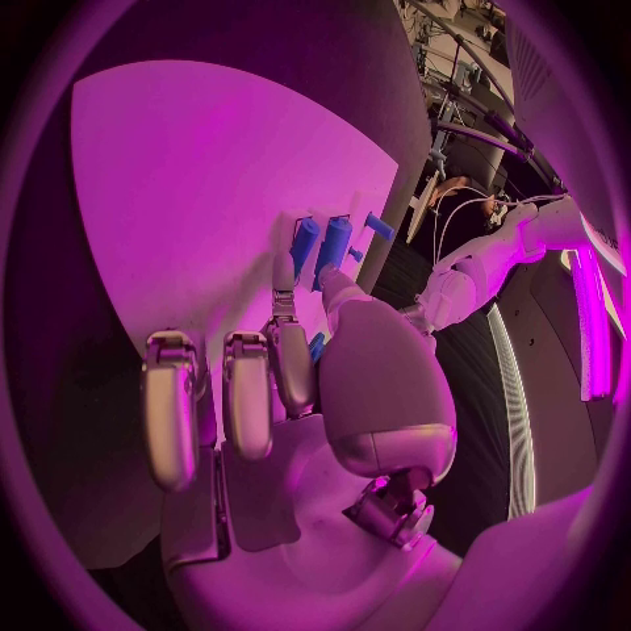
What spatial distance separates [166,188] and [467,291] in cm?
42.0

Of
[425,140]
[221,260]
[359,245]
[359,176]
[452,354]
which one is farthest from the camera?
[452,354]

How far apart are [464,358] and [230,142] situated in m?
2.07

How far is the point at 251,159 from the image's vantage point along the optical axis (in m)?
0.08

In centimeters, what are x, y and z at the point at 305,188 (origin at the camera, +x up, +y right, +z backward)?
(7.8, -0.4, -12.4)

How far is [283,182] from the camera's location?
105 mm

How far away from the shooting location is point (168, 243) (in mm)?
66

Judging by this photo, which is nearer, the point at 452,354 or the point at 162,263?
the point at 162,263

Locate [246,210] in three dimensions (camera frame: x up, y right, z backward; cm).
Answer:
(5.0, -3.8, -9.5)

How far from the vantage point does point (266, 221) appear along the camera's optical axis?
111mm

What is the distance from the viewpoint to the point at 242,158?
0.246ft

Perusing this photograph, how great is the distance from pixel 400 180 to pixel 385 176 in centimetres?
13.9

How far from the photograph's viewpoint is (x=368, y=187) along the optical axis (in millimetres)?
204

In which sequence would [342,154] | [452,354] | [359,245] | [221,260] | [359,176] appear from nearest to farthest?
[221,260] → [342,154] → [359,176] → [359,245] → [452,354]

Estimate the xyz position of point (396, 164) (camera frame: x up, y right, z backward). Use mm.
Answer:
(214, 152, -249)

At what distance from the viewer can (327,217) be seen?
141 millimetres

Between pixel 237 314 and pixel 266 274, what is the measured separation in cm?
3.5

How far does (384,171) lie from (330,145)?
157 mm

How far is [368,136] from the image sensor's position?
15.1 centimetres

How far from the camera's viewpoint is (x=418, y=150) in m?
0.33

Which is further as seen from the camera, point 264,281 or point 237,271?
point 264,281

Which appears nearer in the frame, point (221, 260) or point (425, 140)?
point (221, 260)

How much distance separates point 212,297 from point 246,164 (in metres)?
0.07
